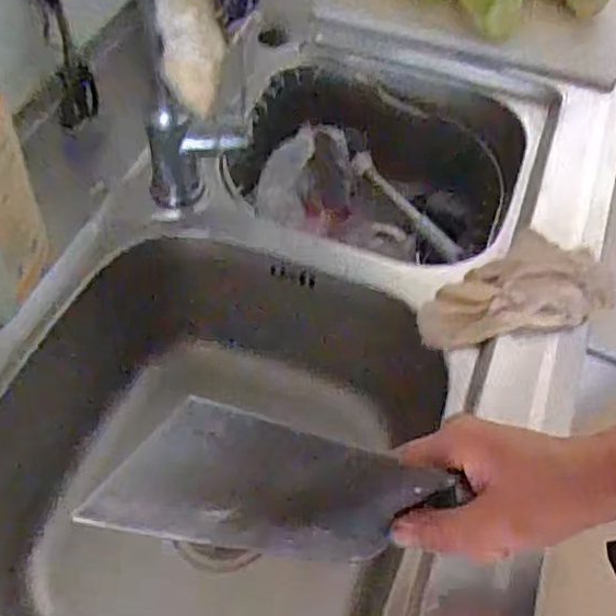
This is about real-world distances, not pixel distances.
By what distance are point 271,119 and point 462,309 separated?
37.0 cm

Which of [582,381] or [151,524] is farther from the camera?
[582,381]

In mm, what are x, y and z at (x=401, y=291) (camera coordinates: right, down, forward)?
(84, -14, 638)

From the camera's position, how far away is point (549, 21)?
0.847m

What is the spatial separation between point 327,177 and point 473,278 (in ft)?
0.907

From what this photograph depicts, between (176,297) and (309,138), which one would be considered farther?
(309,138)

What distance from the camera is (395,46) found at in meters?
0.841

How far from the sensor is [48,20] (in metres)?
0.622

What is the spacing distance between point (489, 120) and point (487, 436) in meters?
0.601

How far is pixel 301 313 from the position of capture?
724 mm

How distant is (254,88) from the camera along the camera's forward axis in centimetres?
86.4

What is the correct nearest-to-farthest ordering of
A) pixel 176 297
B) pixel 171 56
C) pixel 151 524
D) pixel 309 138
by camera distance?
pixel 151 524, pixel 171 56, pixel 176 297, pixel 309 138

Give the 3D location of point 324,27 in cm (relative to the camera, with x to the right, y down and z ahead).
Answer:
(1.9, -33.2, 84.6)

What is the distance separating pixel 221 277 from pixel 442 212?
0.318m

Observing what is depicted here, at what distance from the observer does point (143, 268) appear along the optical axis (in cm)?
70.7

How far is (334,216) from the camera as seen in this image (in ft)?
2.706

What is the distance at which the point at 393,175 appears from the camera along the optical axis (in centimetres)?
87.8

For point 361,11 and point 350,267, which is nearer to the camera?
point 350,267

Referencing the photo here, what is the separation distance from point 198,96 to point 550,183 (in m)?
0.411

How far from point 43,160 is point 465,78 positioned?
49.8 cm

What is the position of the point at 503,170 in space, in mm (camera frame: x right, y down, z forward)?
(235, -165, 860)

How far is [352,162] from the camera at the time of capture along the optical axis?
0.862 meters

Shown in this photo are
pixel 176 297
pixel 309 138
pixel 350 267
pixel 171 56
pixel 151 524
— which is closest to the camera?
pixel 151 524
